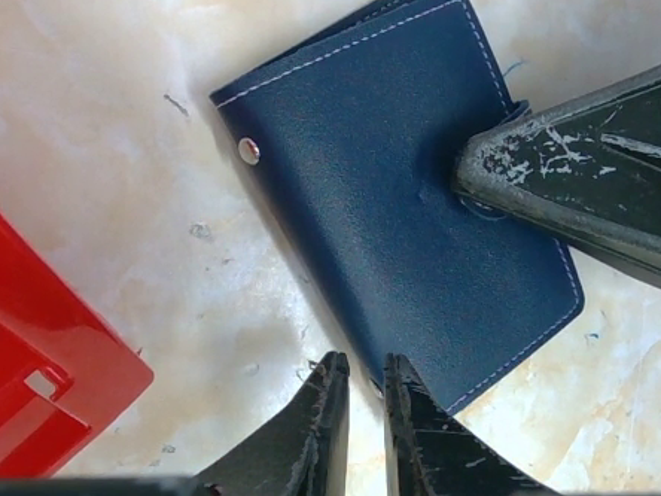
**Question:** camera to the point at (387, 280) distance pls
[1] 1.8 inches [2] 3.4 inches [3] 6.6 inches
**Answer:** [3]

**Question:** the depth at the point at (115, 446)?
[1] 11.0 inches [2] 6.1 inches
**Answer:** [2]

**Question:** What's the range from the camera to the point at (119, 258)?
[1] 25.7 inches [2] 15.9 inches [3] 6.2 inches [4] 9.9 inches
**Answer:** [3]

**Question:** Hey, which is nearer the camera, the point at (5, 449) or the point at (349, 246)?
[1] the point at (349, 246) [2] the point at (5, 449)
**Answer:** [2]

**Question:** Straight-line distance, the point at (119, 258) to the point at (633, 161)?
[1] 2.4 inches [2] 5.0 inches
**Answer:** [2]

